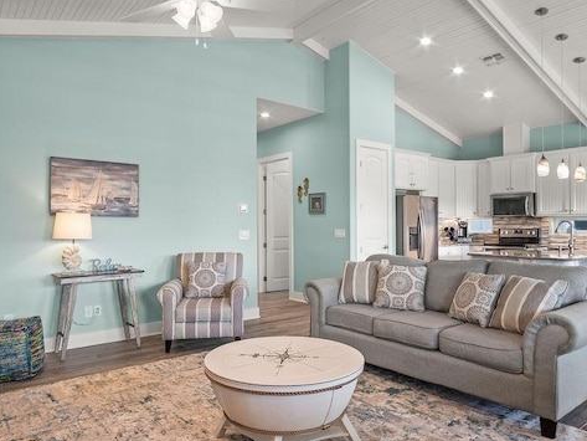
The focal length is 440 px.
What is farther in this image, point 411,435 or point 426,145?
point 426,145

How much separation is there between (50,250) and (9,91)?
151 centimetres

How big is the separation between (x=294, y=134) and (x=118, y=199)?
10.3ft

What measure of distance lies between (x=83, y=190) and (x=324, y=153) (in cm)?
329

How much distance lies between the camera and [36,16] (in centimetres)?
397

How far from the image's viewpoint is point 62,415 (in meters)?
2.83

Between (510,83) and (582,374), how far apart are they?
5010mm

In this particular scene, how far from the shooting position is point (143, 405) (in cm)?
297

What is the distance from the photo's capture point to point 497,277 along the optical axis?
3194mm

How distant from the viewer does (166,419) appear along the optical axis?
278 centimetres

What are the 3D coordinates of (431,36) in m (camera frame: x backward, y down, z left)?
(-5.56, -2.31, -1.73)

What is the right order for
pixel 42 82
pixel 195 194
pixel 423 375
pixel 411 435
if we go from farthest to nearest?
pixel 195 194 > pixel 42 82 > pixel 423 375 > pixel 411 435

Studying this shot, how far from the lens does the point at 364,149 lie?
617 cm

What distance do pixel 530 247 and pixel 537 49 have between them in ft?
11.0

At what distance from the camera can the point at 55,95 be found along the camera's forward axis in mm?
4264

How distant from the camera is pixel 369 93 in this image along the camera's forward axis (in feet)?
20.5

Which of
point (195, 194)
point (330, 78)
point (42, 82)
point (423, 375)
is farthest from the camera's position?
point (330, 78)

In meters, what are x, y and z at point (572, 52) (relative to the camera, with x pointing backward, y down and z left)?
(-5.46, -2.07, -3.44)

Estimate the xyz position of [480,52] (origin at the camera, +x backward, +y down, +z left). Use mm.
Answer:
(-5747, -2180, -2435)

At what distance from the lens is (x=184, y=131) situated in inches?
200

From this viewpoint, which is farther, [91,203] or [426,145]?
[426,145]

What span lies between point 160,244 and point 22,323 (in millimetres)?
1558
